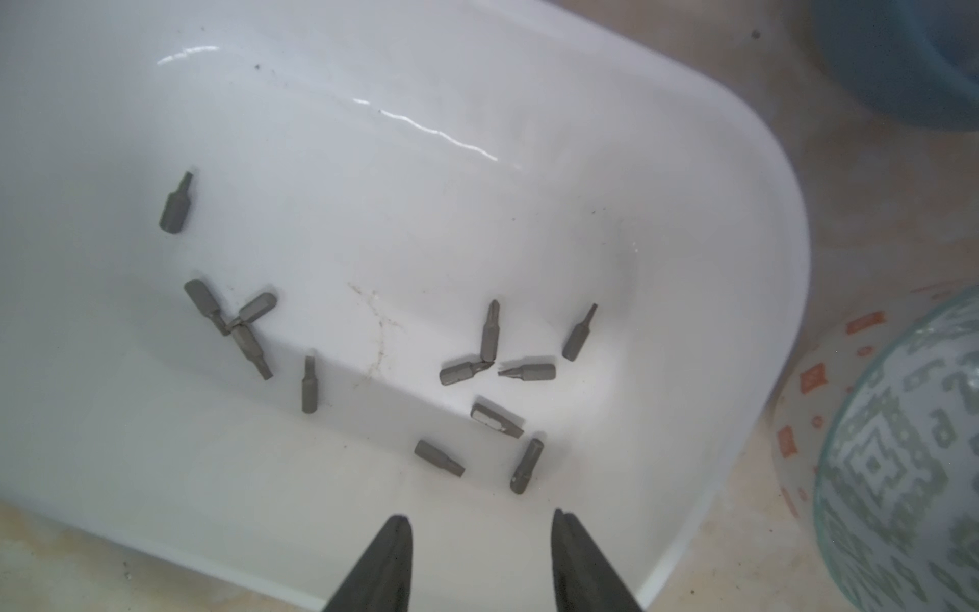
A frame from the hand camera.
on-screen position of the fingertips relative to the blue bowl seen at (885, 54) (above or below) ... below
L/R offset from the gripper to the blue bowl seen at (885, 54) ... 11.1 centimetres to the right
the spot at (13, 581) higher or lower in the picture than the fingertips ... lower
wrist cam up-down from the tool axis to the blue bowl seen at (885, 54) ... 10.8 centimetres up
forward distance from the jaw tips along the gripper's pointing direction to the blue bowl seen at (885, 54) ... 6.1 centimetres
